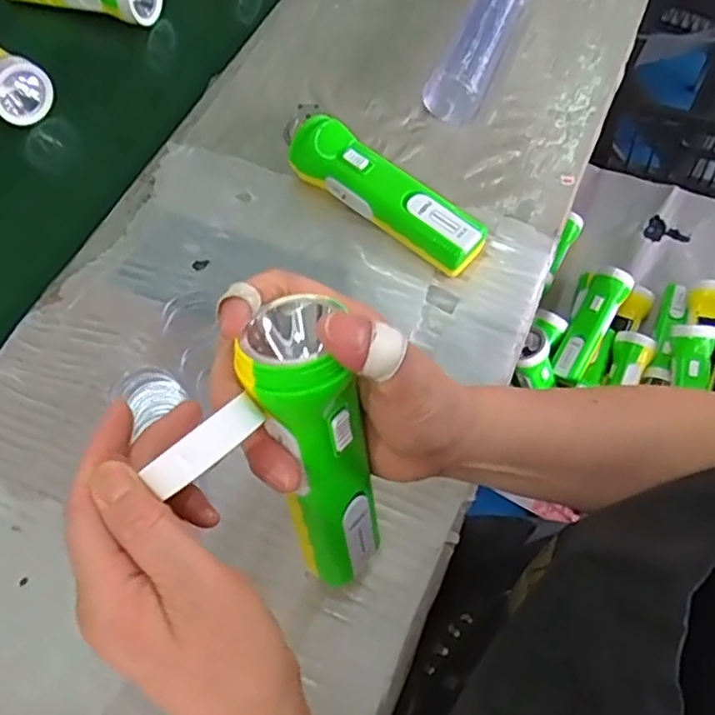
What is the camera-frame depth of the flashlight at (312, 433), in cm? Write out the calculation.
Edge pixels: (281, 297), (335, 587)
Physical size across the view ≈ 13.8 cm
Size in the image = √((335 − 281)² + (587 − 297)²) = 295 px
Focal length ≈ 670 px
Depth = focal length × physical size ÷ size in the image = 670 × 13.8 ÷ 295 = 31.3 cm
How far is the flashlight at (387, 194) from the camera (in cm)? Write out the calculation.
Edge pixels: (287, 126), (473, 261)
Physical size across the view ≈ 17.8 cm
Size in the image = √((473 − 287)² + (261 − 126)²) = 230 px
Depth = focal length × physical size ÷ size in the image = 670 × 17.8 ÷ 230 = 51.9 cm
